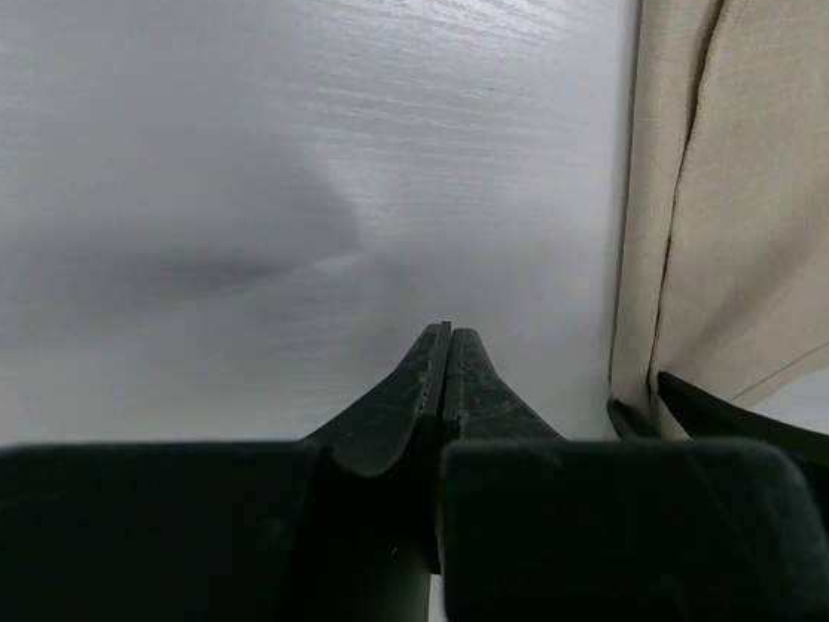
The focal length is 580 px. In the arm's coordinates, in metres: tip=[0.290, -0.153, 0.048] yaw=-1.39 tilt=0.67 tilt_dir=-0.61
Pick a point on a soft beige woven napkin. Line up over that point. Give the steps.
Soft beige woven napkin: at (789, 137)
Going straight down, the gripper lands at: (392, 278)
Gap right in the image ≈ 0.186 m
Gap up in the image ≈ 0.024 m
Image right, in the arm's axes = (cos(yaw), sin(yaw)) = (cos(-1.39), sin(-1.39)) = (0.180, -0.984)
Image up, in the arm's axes = (-sin(yaw), cos(yaw)) = (0.984, 0.180)
Move = gap right · image right + gap up · image up = 0.186 · (0.180, -0.984) + 0.024 · (0.984, 0.180) = (0.057, -0.179) m
Target = tip + move = (0.290, -0.153) + (0.057, -0.179) = (0.347, -0.332) m
Length of the move = √(0.057² + (-0.179)²) = 0.188 m
Lined up before the move (within 0.02 m)? 0.188 ≥ 0.02, so no
